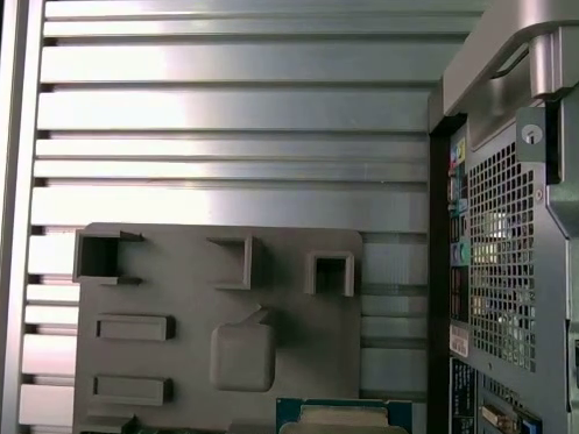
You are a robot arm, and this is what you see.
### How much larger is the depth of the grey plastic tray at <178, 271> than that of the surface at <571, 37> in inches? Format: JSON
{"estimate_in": 6.1}

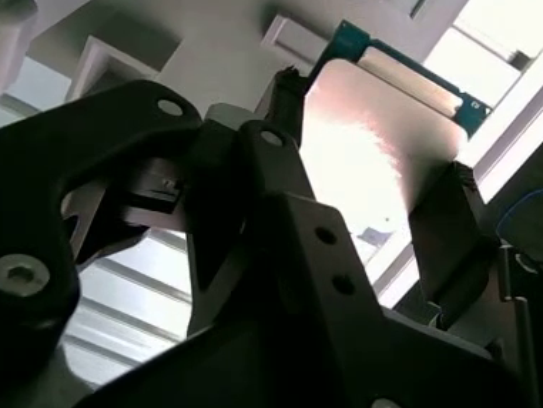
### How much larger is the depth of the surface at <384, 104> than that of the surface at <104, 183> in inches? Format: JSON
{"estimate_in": 1.9}

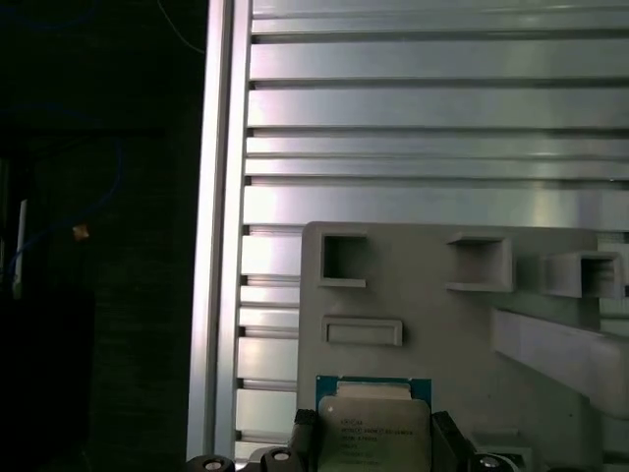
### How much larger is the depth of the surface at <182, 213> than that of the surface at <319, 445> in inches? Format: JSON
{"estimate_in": 40.0}

